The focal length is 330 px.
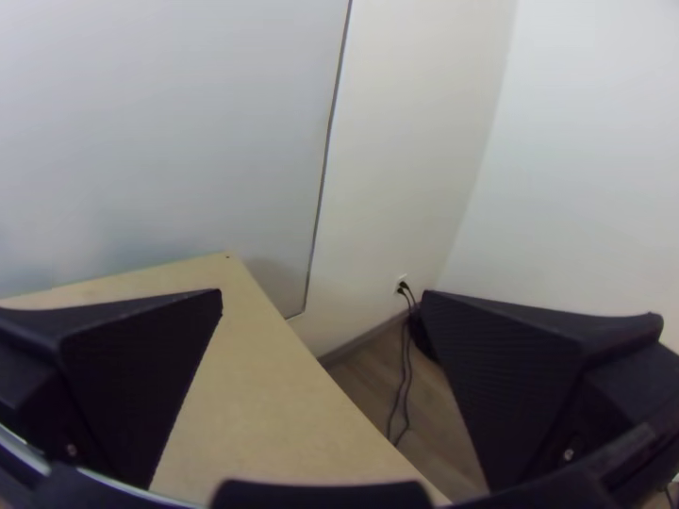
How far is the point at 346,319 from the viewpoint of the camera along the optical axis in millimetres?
1298

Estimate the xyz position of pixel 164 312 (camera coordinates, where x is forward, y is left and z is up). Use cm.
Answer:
(7.0, 4.2, -1.5)

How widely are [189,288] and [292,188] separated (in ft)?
1.16

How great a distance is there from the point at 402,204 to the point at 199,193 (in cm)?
71.0

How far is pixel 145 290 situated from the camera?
502 millimetres

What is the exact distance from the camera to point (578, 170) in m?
1.04

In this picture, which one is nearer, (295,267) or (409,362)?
(295,267)

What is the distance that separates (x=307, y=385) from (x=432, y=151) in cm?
90.3

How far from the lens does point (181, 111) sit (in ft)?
1.60

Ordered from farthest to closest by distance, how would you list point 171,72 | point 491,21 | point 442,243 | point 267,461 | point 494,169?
point 442,243 → point 494,169 → point 491,21 → point 171,72 → point 267,461

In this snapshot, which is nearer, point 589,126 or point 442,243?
point 589,126

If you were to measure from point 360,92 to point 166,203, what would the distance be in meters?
0.52

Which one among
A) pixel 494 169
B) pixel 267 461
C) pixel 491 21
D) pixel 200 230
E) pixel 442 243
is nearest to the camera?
pixel 267 461

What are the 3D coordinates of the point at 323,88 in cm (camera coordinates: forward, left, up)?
(65.0, 3.2, 36.7)

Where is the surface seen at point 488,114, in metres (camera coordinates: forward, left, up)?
(1.192, -0.653, 0.581)

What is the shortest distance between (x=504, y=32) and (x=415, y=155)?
71.4cm

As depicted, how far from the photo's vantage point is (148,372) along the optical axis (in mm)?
63

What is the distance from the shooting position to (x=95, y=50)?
0.32 metres

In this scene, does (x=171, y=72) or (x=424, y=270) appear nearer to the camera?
(x=171, y=72)

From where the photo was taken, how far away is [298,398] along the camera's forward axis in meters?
0.41

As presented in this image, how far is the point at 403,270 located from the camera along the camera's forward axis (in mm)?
1392

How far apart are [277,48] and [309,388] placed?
0.60m

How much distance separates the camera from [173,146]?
1.690 feet
